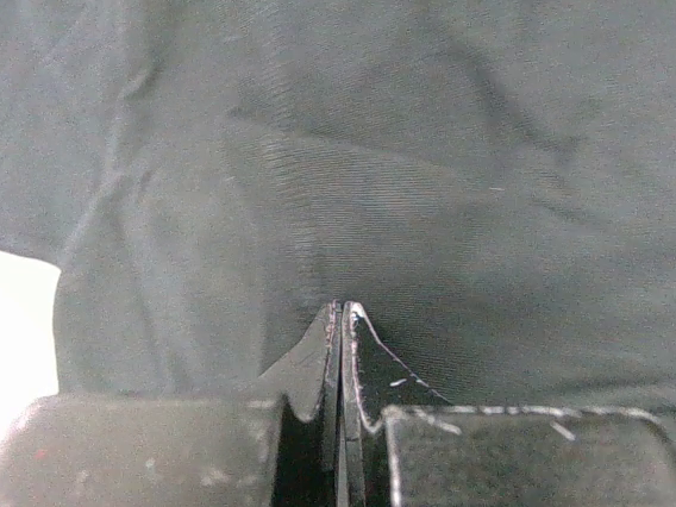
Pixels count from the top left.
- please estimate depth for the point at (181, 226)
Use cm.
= 18.0
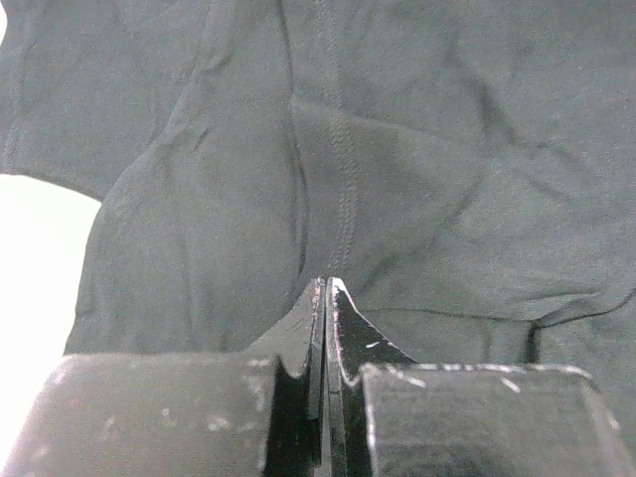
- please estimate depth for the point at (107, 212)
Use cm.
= 21.2
